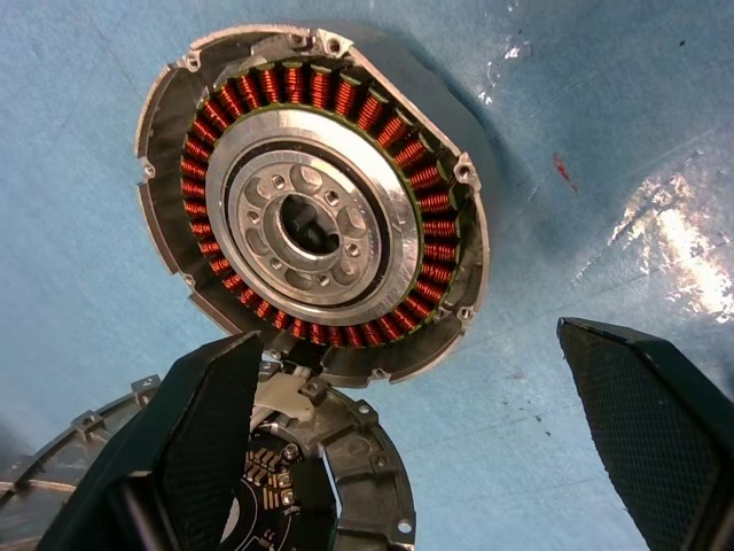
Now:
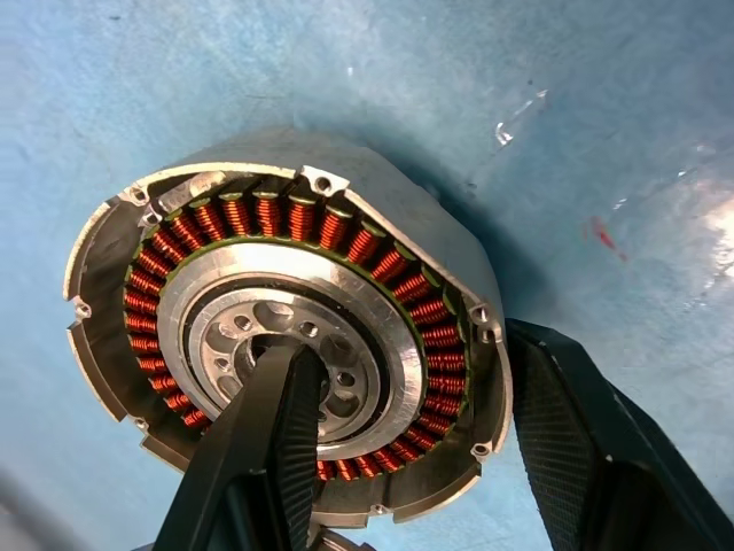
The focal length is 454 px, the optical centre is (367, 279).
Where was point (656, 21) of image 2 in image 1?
out of view
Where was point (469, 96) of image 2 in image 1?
[469, 39]
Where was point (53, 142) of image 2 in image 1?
[71, 41]
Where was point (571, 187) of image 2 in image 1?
[541, 126]
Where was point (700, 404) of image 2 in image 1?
[618, 317]
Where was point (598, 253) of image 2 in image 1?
[555, 183]
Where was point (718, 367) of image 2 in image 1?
[634, 286]
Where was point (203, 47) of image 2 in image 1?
out of view
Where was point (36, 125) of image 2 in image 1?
[54, 21]
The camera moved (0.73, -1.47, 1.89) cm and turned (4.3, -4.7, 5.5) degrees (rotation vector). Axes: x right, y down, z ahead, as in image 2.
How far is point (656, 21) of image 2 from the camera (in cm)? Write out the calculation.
In image 1: out of view, so can't triangulate
Estimated depth ≈ 6.5 cm
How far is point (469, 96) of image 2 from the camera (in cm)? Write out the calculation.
In image 1: (469, 39)
Lens distortion: small
With the camera's turn undone = (469, 39) rotated by (-4.3, 4.7, -5.5) degrees = (483, 67)
Disparity in y = 67 - 96 = -29 px
Pixels from centre = 67 - 279 = -212 px
Depth = (focal length * move down - pixels from centre * move ahead) / disparity = (454 * (-1.47) - (-212) * 1.89) / (-29) = (-667.38 - (-400.68)) / (-29) = -266.7 / (-29) = 9.2 cm
